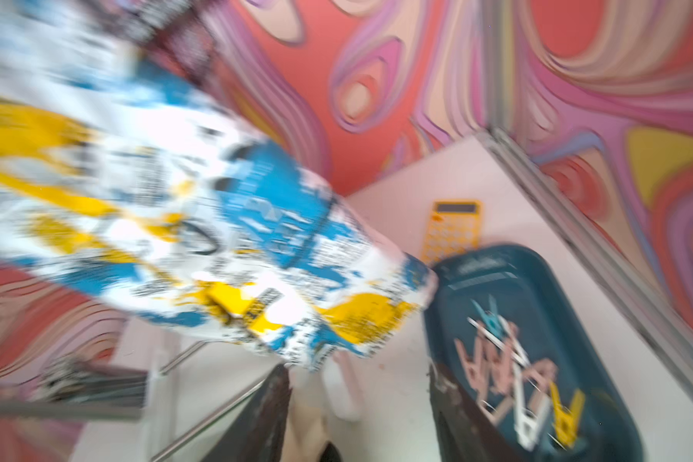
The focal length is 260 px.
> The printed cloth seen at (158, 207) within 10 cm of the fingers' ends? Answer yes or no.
No
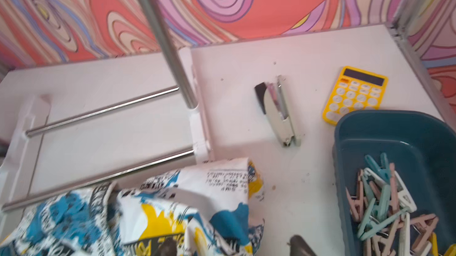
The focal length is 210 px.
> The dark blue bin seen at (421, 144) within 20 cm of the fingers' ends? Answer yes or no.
No
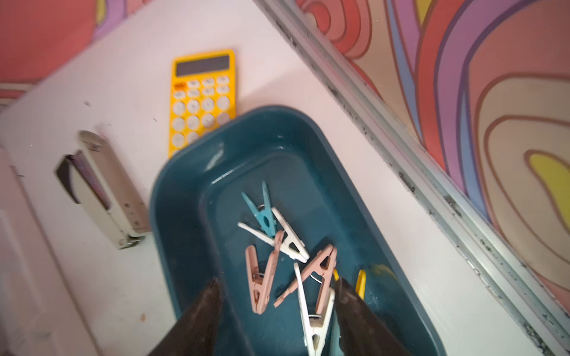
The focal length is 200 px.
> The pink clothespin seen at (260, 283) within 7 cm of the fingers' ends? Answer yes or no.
No
